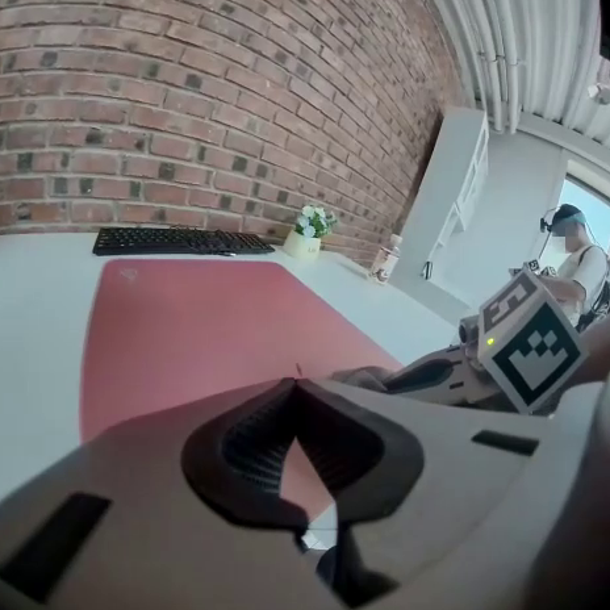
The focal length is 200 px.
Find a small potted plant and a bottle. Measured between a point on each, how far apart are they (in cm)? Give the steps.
Small potted plant: at (313, 225), depth: about 58.6 cm
Bottle: at (385, 258), depth: about 63.7 cm
Gap across the image: about 26.9 cm
Depth gap = 63.7 - 58.6 = 5.1 cm
Total distance = sqrt(gap across the image^2 + depth gap^2) = sqrt(26.9^2 + 5.1^2) = 27.4 cm
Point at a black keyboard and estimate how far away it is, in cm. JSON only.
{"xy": [115, 239], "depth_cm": 32.1}
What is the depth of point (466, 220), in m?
1.436
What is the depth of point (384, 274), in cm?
65.6
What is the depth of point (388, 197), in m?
1.059
